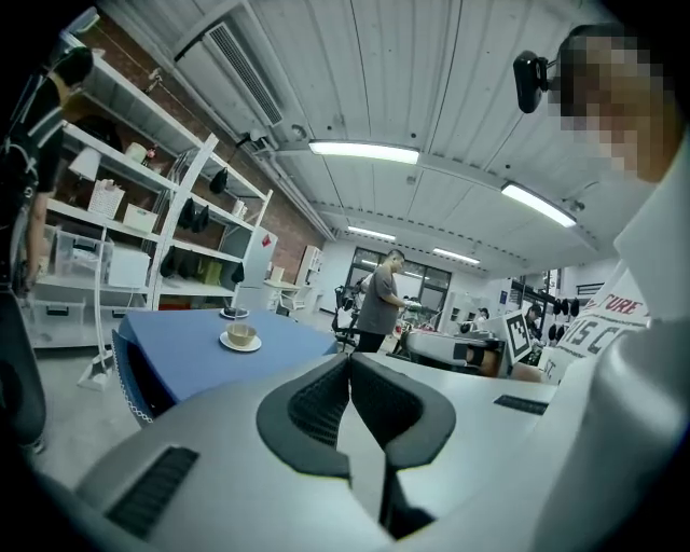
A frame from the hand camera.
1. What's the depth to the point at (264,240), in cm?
207.7 centimeters
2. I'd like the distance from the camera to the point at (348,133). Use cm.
162.0 centimeters
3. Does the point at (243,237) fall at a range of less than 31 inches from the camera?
no
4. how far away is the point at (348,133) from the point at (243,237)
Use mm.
1853 millimeters
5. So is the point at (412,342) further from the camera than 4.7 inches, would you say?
yes
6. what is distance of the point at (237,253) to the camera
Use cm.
183.5 centimeters
